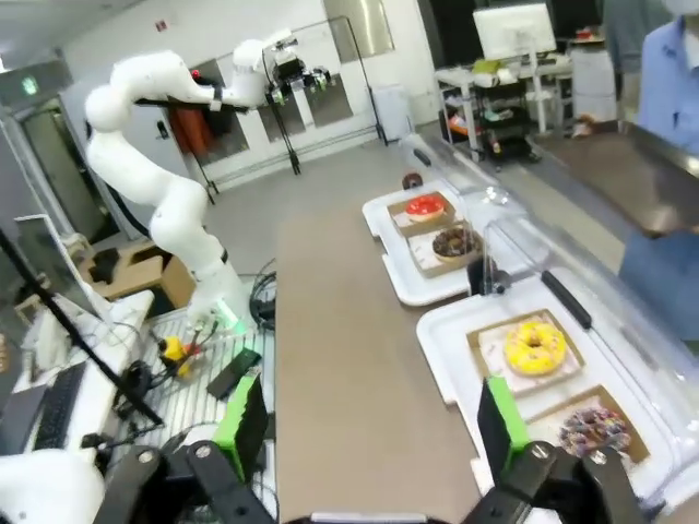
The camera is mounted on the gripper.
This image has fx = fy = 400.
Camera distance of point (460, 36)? About 3.48 m.
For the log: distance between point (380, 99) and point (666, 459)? About 4.02 m.
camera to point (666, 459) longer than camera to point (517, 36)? No.
